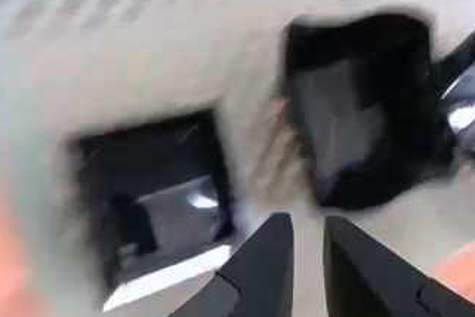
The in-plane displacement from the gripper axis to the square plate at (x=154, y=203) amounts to 5.8 cm left and 2.8 cm down.
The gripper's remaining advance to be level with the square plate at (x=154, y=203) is 7.9 cm.
